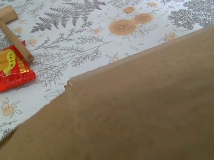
What's the z-distance of the red snack packet at column 1, row 70 from the camera (meters)? A rough figure will do. Digits only. -> 0.23
How far into the scene is the wooden mallet at column 6, row 27, counting from the camera (meters)? A rough figure will do. Digits only. -> 0.30
whats closer to the camera point column 90, row 12 or point column 80, row 55 -> point column 80, row 55
Find the distance between point column 91, row 12 and the camera. [meters] A rough figure will do. Digits only. -> 0.34
Is point column 43, row 59 at less than 0.13 metres from the camera? Write 1 for yes and 0 for no. -> 0
How much distance separates the camera from point column 130, row 5 (meters)? A rough figure will do. Digits only. -> 0.35
Given point column 207, row 4 and point column 4, row 5, return the one closer to the camera. -> point column 207, row 4
